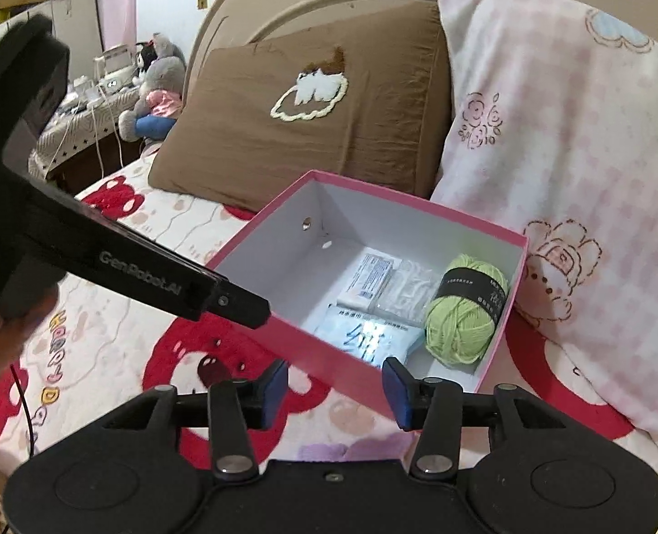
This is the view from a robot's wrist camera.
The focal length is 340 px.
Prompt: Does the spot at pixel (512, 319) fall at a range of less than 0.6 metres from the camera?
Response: yes

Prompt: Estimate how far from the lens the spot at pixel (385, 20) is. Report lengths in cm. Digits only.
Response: 37.4

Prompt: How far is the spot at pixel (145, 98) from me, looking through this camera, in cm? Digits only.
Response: 100.7

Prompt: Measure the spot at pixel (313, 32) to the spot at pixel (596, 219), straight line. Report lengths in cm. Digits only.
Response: 51.0

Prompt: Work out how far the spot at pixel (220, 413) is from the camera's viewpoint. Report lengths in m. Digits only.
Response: 0.073

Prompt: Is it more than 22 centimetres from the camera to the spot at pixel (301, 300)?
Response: yes

